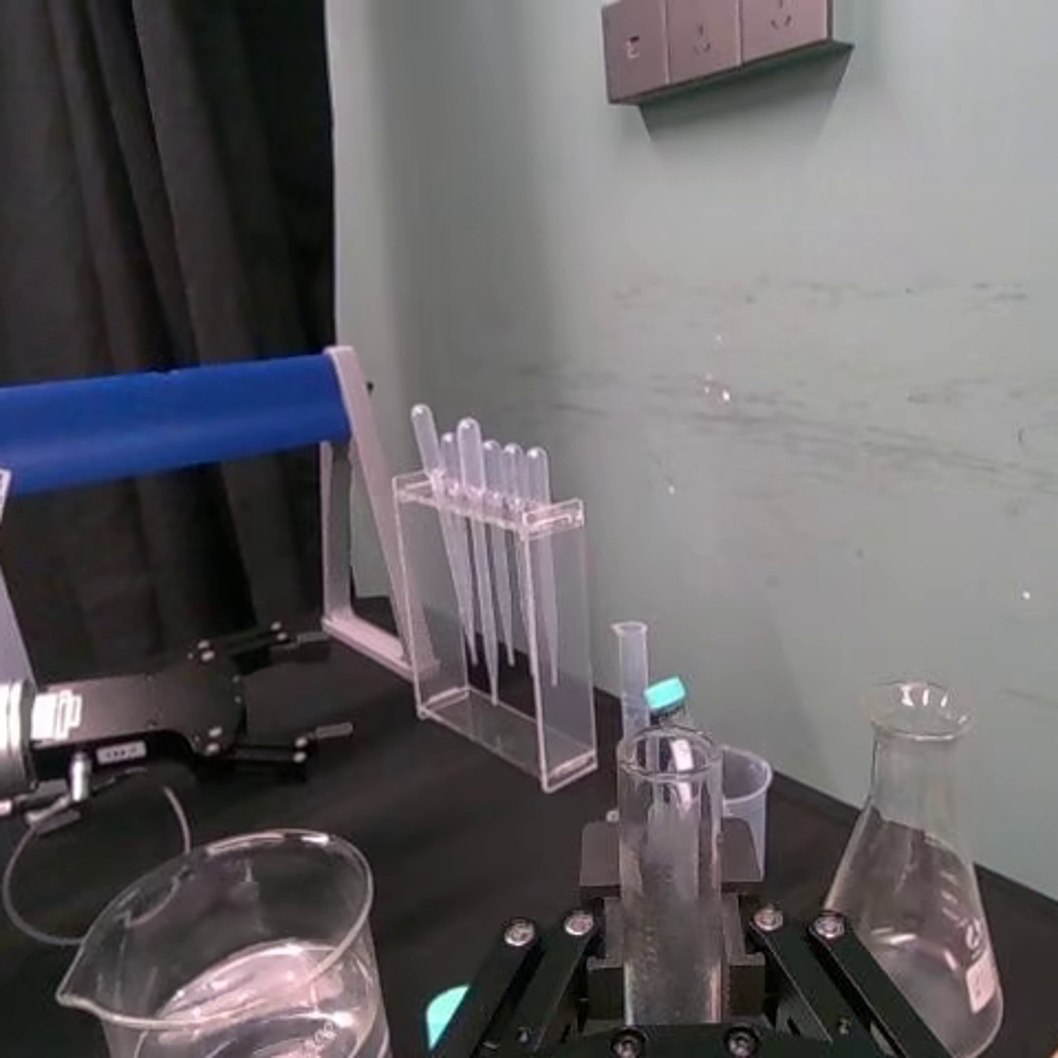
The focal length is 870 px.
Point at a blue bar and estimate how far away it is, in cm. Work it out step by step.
Pixel: (84, 430)
Opposite edges: (145, 374), (156, 472)
Size in the image = √((156 − 145)² + (472 − 374)²) = 99 px
Real size ≈ 7.2 cm
Depth = focal length × real size / size in the image = 870 × 7.2 / 99 = 63.3 cm
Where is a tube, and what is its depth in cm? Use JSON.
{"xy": [673, 783], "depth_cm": 14.3}
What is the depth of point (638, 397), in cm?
102.4
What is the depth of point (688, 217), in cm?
89.9
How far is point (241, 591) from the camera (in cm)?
118.2
